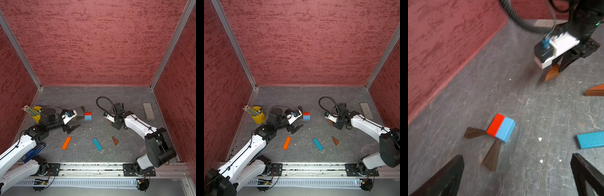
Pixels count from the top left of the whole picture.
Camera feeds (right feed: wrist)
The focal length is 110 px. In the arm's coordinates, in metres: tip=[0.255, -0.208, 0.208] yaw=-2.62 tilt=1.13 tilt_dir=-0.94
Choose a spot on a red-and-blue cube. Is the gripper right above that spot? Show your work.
Red-and-blue cube: pixel (501, 129)
Where the gripper would land: (538, 175)
Offset right in the picture ≈ -0.086 m
Offset up in the picture ≈ 0.097 m
Picture right, in the arm's axes = (cos(yaw), sin(yaw)) = (cos(-2.62), sin(-2.62)) = (-0.867, -0.498)
Picture up, in the arm's axes = (-sin(yaw), cos(yaw)) = (0.498, -0.867)
Move = offset right × picture right + offset up × picture up = -0.086 × (-0.867, -0.498) + 0.097 × (0.498, -0.867) = (0.123, -0.041) m
Goal = tip + move = (0.255, -0.208) + (0.123, -0.041) = (0.378, -0.249) m
Distance to move = √(0.123² + (-0.041)²) = 0.130 m
Lined up (within 0.02 m)? 0.130 ≥ 0.02, so no
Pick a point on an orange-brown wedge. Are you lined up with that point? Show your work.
Orange-brown wedge: pixel (552, 73)
Where the gripper would land: (538, 175)
Offset right in the picture ≈ 0.075 m
Offset up in the picture ≈ 0.236 m
Picture right, in the arm's axes = (cos(yaw), sin(yaw)) = (cos(-2.62), sin(-2.62)) = (-0.867, -0.498)
Picture up, in the arm's axes = (-sin(yaw), cos(yaw)) = (0.498, -0.867)
Move = offset right × picture right + offset up × picture up = 0.075 × (-0.867, -0.498) + 0.236 × (0.498, -0.867) = (0.053, -0.242) m
Goal = tip + move = (0.255, -0.208) + (0.053, -0.242) = (0.308, -0.450) m
Distance to move = √(0.053² + (-0.242)²) = 0.248 m
Lined up (within 0.02 m)? 0.248 ≥ 0.02, so no
